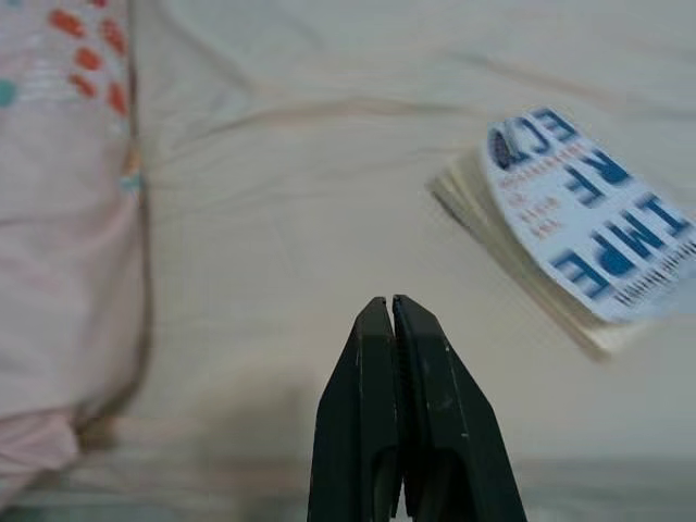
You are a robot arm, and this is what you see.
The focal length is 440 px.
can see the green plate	false
